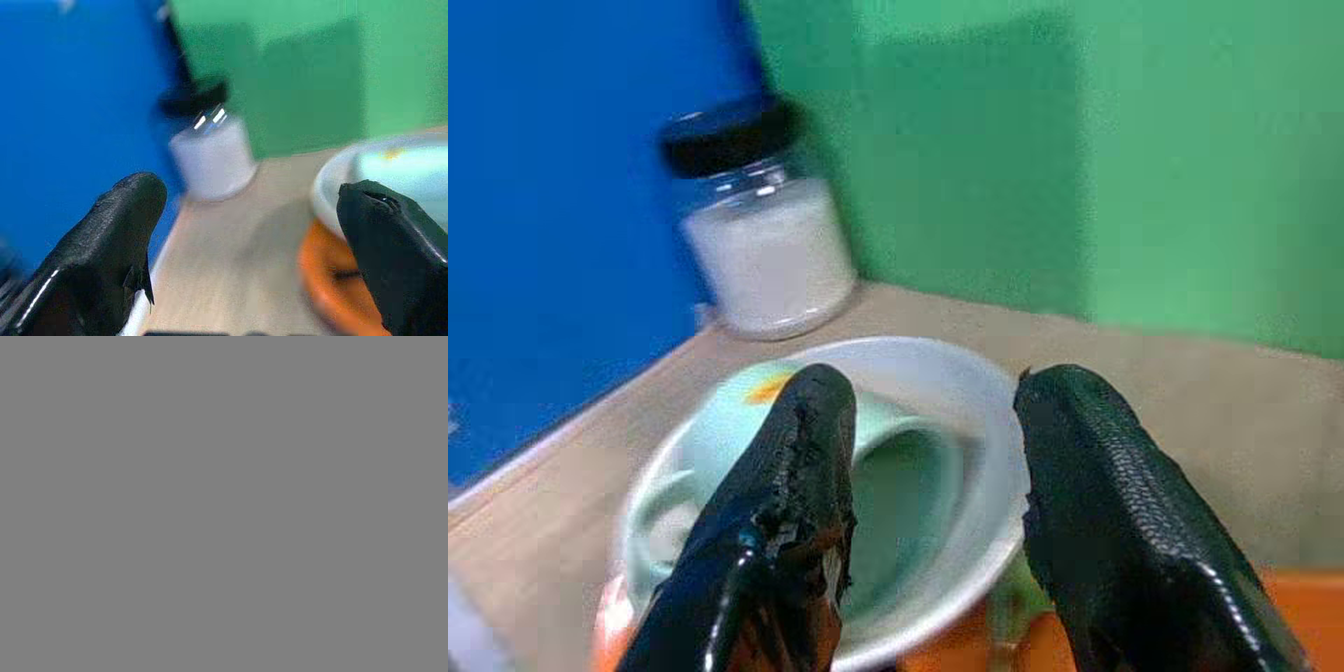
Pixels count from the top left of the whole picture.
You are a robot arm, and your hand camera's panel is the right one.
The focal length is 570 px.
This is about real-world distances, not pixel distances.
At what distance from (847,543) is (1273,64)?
263 mm

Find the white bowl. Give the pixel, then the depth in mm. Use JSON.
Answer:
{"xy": [987, 406], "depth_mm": 244}

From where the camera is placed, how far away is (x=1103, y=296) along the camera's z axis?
1.124 feet

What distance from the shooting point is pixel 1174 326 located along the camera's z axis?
0.327 metres

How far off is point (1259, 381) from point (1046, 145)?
169mm

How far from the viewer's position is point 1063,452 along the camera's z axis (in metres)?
0.079

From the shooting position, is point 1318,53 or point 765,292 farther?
point 765,292

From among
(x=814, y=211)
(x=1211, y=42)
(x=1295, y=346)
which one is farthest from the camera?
(x=814, y=211)

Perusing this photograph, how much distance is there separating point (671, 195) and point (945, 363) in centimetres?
26.9

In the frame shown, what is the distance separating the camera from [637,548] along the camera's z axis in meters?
0.212

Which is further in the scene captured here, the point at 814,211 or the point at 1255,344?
the point at 814,211

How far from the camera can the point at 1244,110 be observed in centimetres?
24.6

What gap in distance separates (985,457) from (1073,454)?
163 mm

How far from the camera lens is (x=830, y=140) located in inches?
15.73

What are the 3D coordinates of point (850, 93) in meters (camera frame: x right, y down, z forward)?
(-0.027, -0.154, 0.365)

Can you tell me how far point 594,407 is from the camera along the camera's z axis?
406 mm

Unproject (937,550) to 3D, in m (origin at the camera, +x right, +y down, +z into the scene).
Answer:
(0.018, 0.085, 0.221)

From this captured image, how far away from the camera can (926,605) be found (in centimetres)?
18.1
